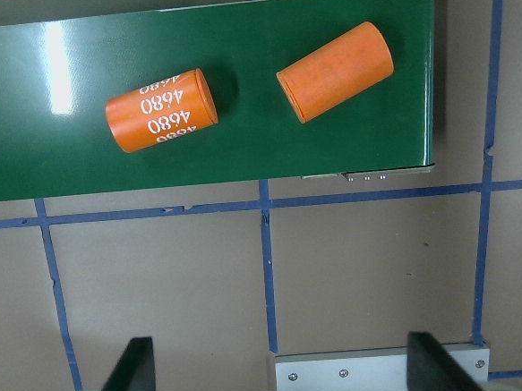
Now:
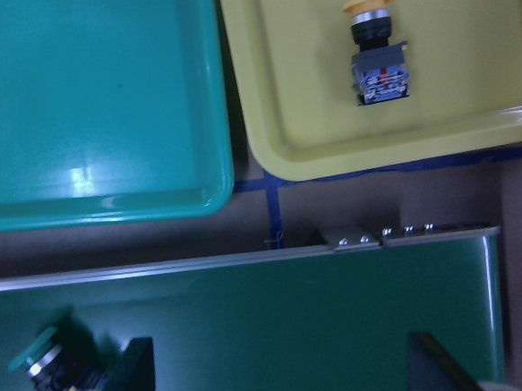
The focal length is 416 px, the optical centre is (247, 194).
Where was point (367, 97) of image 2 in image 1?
out of view
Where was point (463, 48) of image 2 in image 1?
out of view
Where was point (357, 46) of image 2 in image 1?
out of view
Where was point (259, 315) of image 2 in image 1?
[232, 52]
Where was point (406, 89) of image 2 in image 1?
out of view
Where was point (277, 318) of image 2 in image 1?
[247, 55]
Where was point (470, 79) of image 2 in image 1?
out of view
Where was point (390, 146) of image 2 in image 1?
out of view
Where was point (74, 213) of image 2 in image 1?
out of view
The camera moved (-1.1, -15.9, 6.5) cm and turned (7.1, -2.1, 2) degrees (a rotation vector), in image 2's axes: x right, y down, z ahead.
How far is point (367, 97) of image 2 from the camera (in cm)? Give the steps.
Match in image 1: out of view, so can't triangulate
Estimated depth ≈ 30.4 cm
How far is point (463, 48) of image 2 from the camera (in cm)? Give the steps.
Match in image 1: out of view, so can't triangulate
Estimated depth ≈ 32.2 cm
